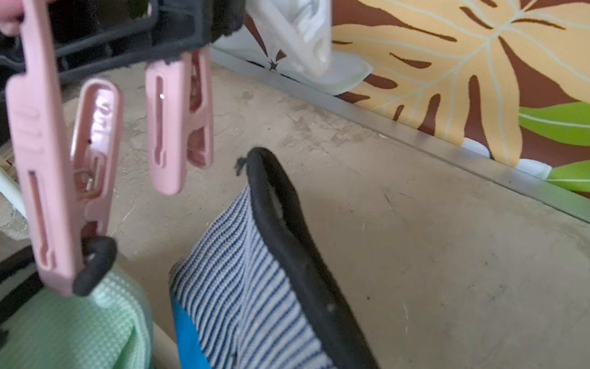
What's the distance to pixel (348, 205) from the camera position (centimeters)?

29.2

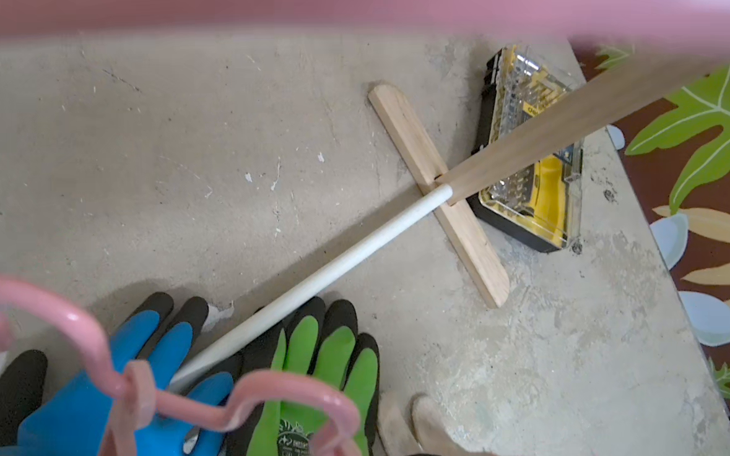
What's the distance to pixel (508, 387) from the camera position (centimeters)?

40.6

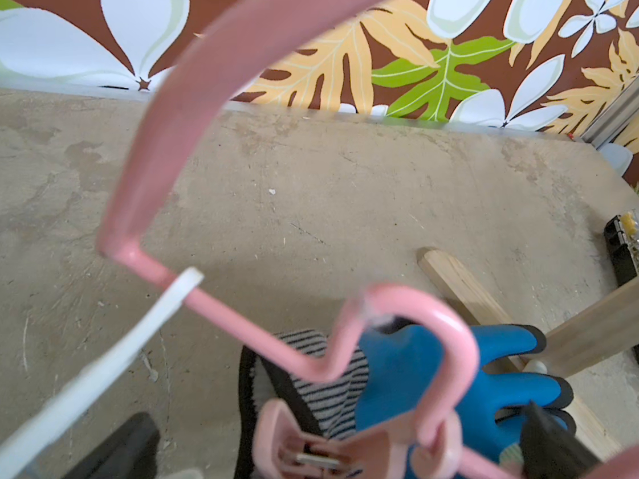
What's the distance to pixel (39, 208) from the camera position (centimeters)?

24.9

